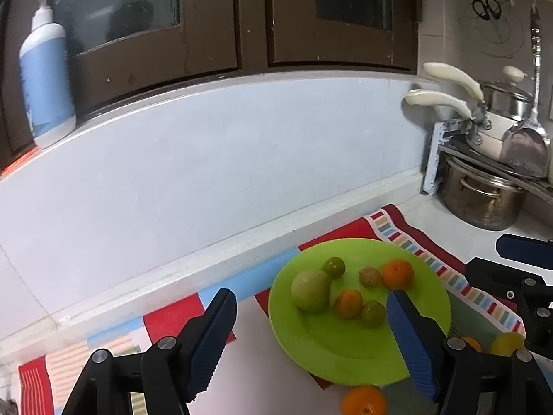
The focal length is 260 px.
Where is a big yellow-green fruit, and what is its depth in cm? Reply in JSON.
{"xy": [310, 286], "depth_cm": 27.4}
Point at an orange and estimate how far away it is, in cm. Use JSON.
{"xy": [363, 408], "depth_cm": 17.1}
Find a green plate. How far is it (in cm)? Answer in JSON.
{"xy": [343, 351], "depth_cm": 24.7}
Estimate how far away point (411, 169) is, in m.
0.496
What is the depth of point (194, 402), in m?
0.197
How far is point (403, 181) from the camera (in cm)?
48.4
